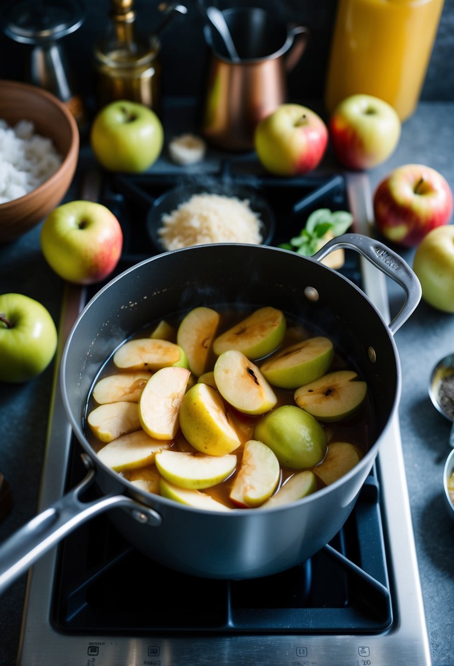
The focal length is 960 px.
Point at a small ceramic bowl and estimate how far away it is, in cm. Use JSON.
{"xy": [211, 188], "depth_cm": 92.5}
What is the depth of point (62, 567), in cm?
70.4
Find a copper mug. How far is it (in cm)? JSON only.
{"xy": [247, 75], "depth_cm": 91.1}
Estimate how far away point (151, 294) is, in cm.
77.1
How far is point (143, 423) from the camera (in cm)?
70.1
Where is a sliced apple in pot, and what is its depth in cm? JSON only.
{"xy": [194, 468], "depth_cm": 67.8}
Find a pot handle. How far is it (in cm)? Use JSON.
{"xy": [382, 264], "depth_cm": 71.2}
